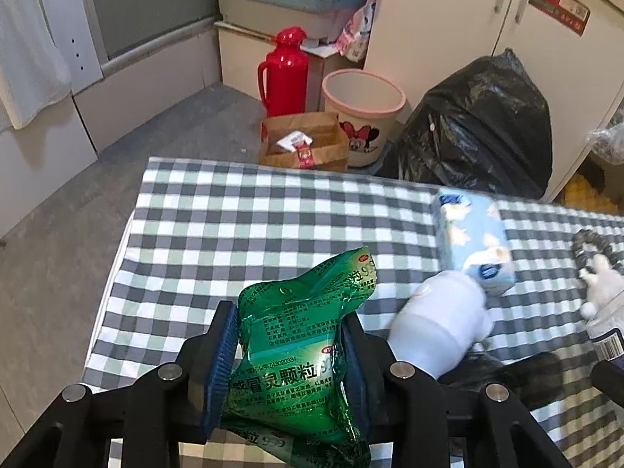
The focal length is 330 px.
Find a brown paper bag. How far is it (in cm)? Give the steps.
Pixel: (329, 147)
Edge pixels: (261, 137), (348, 143)
Size in pixels = √((348 - 261)² + (143 - 137)²) = 87 px
Physical size ≈ 18.7 cm
Distance from the camera = focal length · physical size / size in pixels = 330 · 18.7 / 87 = 70.9 cm
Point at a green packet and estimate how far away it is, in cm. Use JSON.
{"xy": [285, 401], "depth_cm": 9.0}
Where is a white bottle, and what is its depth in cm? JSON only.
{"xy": [444, 317], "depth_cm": 14.0}
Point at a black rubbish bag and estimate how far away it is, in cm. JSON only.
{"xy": [480, 132], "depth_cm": 63.5}
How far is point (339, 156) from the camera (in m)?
0.667
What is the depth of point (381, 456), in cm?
13.5
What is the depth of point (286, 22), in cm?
84.4
